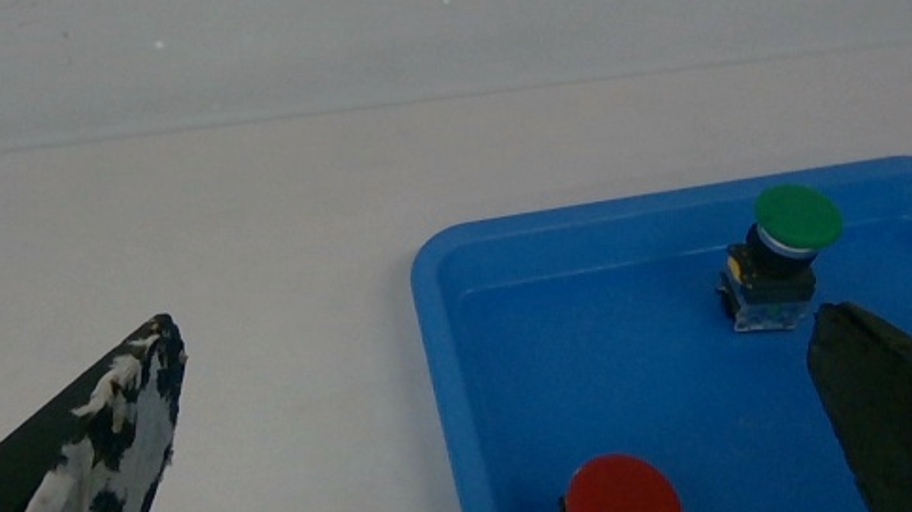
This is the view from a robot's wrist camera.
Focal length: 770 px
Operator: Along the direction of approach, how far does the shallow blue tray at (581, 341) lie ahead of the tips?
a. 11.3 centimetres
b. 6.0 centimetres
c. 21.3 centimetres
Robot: c
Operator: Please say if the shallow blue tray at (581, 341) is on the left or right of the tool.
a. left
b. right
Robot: b
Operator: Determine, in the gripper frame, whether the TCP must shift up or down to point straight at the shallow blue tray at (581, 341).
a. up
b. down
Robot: b
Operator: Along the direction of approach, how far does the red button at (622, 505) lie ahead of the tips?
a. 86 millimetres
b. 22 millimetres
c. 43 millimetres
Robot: a
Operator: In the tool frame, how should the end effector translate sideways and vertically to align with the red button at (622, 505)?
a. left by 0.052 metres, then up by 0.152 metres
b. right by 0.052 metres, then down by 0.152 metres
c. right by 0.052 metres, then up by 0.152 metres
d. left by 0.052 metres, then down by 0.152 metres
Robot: b
